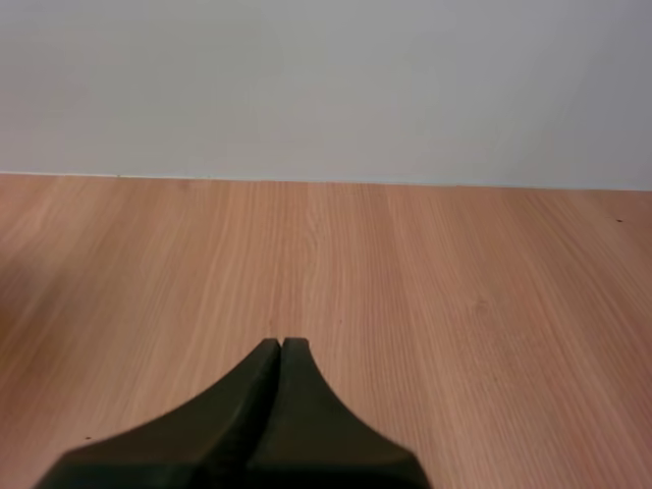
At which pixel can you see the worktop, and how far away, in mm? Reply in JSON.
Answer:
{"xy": [458, 286], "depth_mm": 326}

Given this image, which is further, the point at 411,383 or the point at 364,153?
the point at 364,153

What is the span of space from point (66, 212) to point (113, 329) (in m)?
0.160

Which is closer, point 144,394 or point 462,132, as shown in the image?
point 144,394

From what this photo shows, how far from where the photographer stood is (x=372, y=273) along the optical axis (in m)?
0.332

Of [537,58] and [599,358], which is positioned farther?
[537,58]

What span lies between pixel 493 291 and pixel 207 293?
23.2 cm

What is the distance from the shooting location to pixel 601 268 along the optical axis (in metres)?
0.350

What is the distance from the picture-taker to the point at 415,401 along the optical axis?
0.832 ft

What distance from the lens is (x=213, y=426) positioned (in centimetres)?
6.2

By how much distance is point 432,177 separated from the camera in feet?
1.405

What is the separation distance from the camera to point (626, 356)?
0.935 ft

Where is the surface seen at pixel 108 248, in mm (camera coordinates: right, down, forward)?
(-192, 0, 342)

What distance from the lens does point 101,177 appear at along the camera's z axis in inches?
16.35

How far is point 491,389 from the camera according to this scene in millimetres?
262

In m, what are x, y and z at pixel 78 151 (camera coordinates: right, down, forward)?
(-0.253, -0.099, 0.397)

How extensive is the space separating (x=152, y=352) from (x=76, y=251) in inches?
5.33

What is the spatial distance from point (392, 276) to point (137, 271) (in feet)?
0.695
